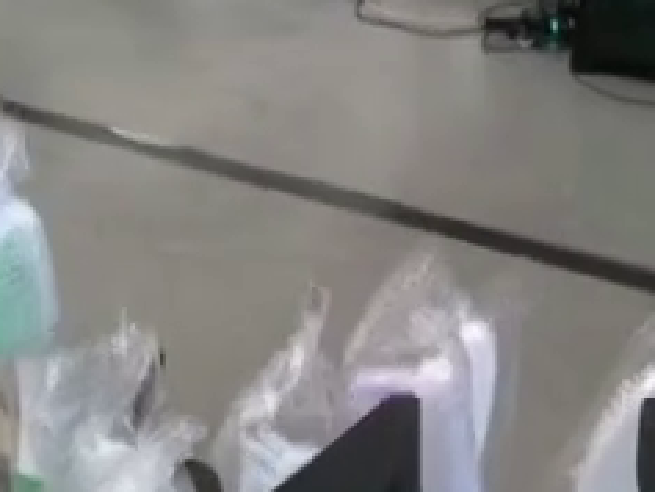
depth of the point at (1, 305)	18.1 centimetres
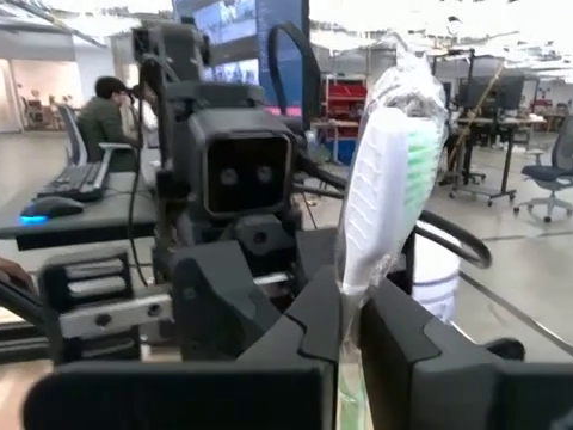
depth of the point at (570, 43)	454.7 centimetres
